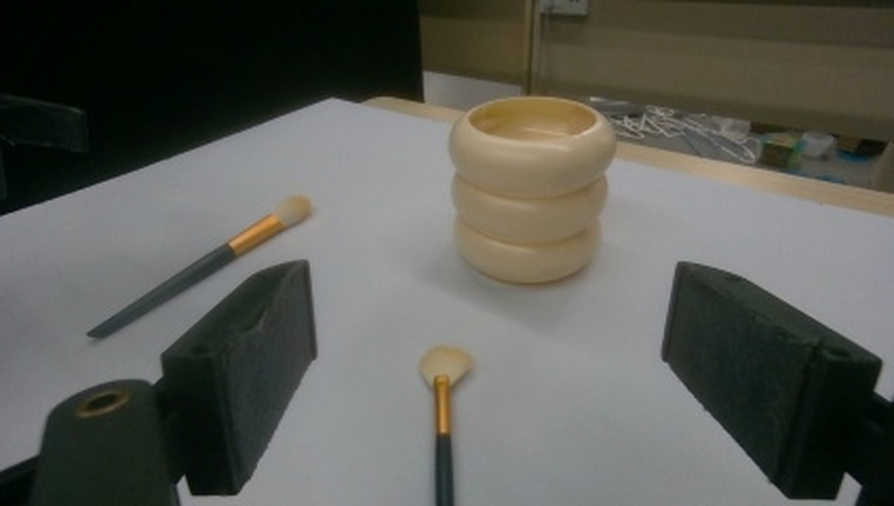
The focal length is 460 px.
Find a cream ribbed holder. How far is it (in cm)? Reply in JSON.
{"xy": [532, 142], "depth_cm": 25.4}
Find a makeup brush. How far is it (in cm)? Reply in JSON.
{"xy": [294, 209], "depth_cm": 38.5}
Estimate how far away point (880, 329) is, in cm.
25.9
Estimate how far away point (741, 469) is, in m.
0.198
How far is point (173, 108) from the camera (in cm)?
83.7
